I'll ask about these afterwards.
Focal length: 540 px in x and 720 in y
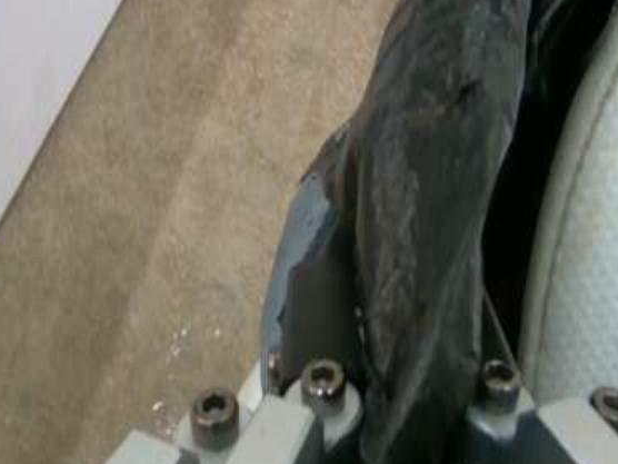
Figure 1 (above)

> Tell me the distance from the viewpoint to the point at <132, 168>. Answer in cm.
about 60.4cm
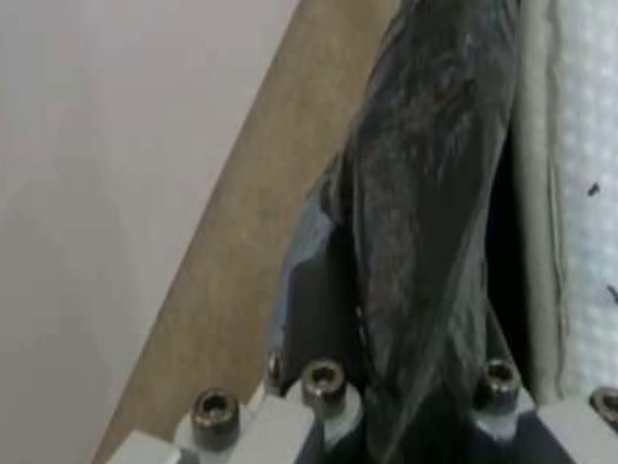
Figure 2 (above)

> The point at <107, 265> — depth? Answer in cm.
about 48.1cm
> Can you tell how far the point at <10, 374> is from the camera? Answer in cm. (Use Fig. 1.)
about 50.2cm
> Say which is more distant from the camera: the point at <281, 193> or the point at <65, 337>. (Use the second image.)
the point at <281, 193>
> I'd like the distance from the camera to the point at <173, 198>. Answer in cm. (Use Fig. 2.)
about 56.4cm
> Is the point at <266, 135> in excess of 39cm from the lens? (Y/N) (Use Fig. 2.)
Y
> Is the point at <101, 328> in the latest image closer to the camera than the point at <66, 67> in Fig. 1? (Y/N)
Y
